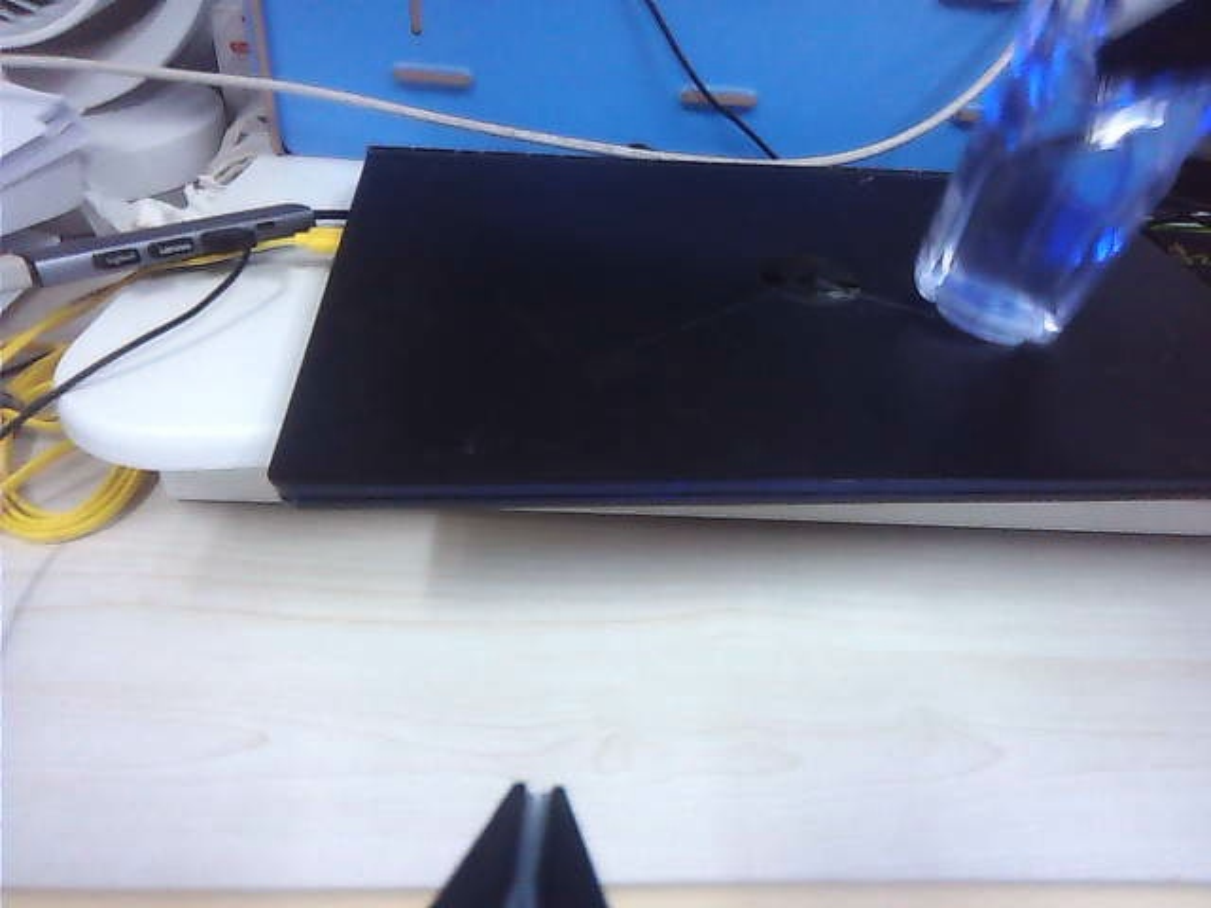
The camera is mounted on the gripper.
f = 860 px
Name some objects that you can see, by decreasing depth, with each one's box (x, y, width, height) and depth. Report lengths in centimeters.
- white cable: [195, 98, 77, 91], 51.0 cm
- blue plastic board: [254, 0, 762, 168], 47.0 cm
- yellow cable: [0, 227, 342, 316], 32.3 cm
- white cable: [0, 253, 32, 42], 31.4 cm
- black flat panel: [271, 149, 940, 354], 29.3 cm

